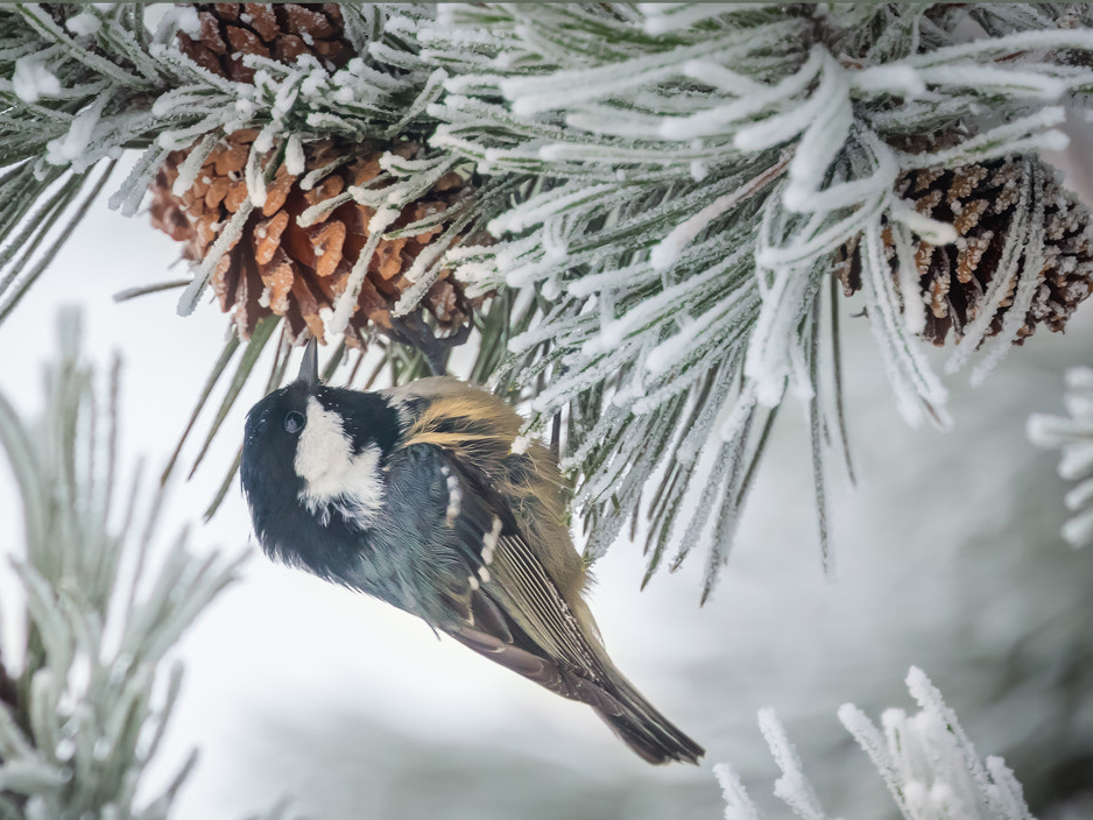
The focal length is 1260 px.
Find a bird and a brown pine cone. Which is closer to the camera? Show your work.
Bird: at (441, 530), depth ≈ 23.9 cm
Brown pine cone: at (312, 242), depth ≈ 20.1 cm
Depths: 20.1 < 23.9
Answer: brown pine cone
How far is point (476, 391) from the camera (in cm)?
23.0
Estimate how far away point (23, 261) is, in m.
0.21
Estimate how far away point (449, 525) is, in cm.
23.9
